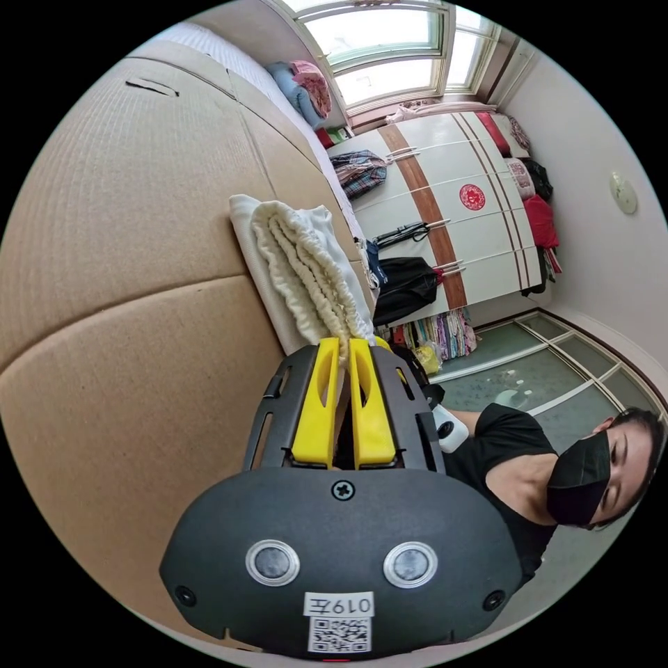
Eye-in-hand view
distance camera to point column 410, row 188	2.193 metres
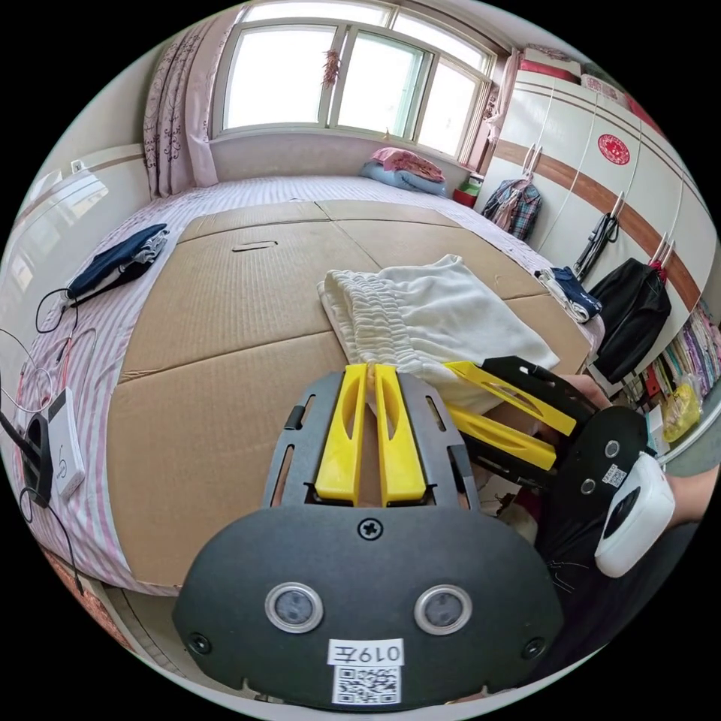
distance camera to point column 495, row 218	1.958 metres
